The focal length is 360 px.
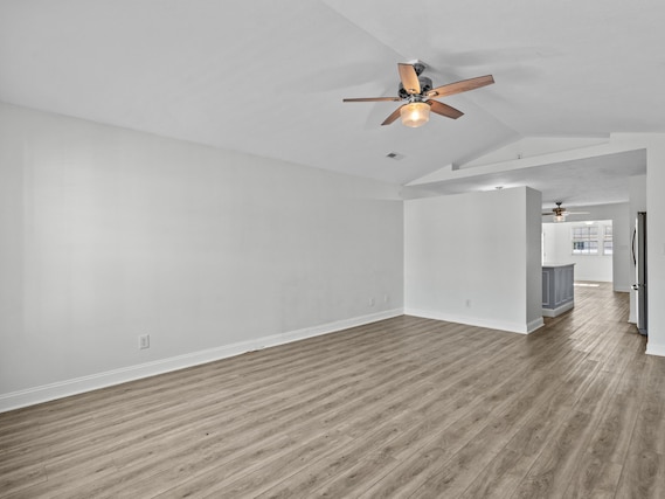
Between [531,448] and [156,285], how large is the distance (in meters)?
3.46

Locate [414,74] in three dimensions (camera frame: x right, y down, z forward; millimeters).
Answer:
(623, -1336, 2754)

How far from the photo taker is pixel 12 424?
262 centimetres

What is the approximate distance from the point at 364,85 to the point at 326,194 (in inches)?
79.9

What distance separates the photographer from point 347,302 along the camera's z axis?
5671 millimetres

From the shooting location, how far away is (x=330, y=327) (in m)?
5.38

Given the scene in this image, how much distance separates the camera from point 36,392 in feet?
9.70

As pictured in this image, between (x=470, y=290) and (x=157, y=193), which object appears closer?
(x=157, y=193)

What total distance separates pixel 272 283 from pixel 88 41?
3.05 meters

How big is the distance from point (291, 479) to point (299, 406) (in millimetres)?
930

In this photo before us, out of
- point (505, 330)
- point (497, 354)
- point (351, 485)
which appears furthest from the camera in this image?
point (505, 330)

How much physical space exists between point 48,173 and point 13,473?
7.33 ft

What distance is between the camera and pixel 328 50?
2939 millimetres

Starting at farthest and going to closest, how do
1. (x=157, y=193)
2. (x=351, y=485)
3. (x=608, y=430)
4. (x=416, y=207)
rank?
(x=416, y=207), (x=157, y=193), (x=608, y=430), (x=351, y=485)

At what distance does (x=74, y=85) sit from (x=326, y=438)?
3.26m

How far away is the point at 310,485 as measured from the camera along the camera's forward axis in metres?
1.97

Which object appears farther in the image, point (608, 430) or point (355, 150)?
point (355, 150)

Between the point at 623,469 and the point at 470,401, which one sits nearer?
the point at 623,469

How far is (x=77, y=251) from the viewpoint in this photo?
10.4ft

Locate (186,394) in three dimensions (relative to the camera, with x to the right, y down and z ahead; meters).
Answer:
(-1.29, 1.28, 3.16)

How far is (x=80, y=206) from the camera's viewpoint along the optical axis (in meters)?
3.18

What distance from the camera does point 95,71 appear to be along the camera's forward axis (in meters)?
2.70

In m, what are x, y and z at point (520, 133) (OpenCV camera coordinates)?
(2.71, -1.67, 5.22)
